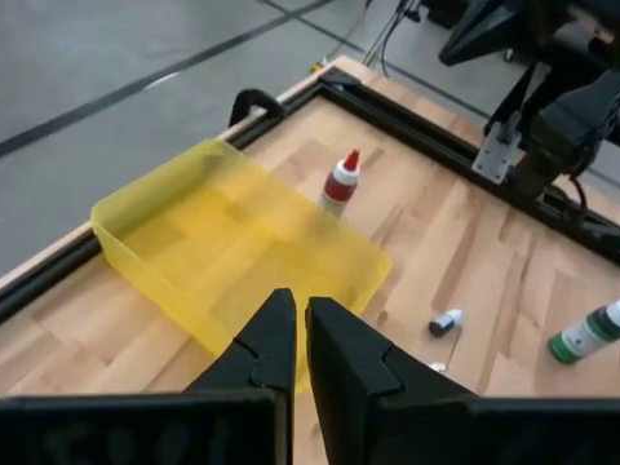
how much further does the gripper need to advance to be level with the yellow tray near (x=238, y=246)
35.4 cm

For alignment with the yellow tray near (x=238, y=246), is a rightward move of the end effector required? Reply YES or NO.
NO

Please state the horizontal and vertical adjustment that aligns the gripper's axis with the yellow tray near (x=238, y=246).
4.5 cm to the left / 12.0 cm down

